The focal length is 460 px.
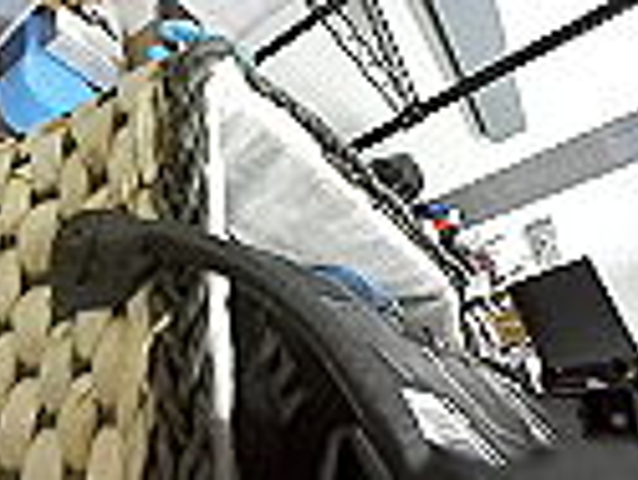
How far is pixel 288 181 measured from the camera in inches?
8.92

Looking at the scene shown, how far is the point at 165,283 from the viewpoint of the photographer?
115 mm

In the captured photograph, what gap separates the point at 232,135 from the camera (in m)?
0.187

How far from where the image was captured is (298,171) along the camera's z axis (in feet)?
0.721

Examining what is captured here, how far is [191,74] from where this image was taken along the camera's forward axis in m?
0.136

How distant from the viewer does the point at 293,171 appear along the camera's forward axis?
0.219 m

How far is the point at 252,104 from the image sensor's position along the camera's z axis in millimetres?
177

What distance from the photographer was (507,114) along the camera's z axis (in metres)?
0.998
